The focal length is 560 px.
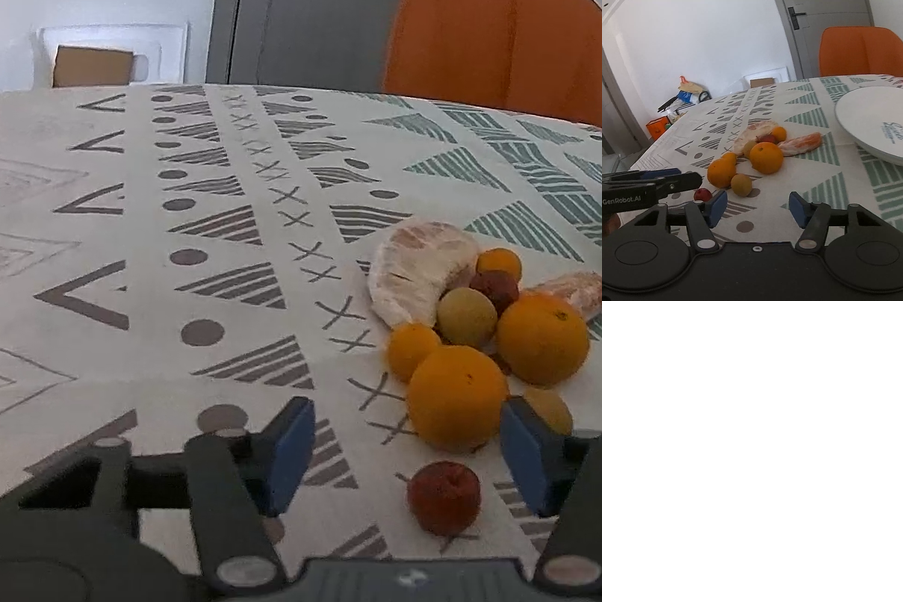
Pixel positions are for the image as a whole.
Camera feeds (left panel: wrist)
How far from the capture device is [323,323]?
0.816ft

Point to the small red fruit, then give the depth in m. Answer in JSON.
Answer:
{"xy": [444, 498], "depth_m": 0.165}

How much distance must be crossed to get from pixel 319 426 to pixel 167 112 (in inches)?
12.34

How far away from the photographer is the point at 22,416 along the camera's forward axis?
0.185 m

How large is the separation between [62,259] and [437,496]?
20.2 centimetres

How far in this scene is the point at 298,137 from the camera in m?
0.403

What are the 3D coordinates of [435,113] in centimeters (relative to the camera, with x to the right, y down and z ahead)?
(12.4, -18.0, 49.9)

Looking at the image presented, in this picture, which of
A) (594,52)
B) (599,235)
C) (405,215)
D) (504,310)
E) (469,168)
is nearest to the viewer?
(504,310)

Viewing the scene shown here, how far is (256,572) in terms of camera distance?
2.48 inches

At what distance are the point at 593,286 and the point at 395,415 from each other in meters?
0.136

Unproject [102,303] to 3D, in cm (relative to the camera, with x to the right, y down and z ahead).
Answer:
(-8.9, 0.2, 23.7)

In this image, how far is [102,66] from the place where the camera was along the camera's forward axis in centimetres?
146.5

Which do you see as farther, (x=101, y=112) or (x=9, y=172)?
(x=101, y=112)

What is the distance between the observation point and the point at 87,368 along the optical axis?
0.685 ft

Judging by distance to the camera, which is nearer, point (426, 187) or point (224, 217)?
point (224, 217)

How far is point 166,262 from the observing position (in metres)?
0.264

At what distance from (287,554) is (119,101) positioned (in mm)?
391

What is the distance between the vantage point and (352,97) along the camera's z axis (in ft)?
1.646
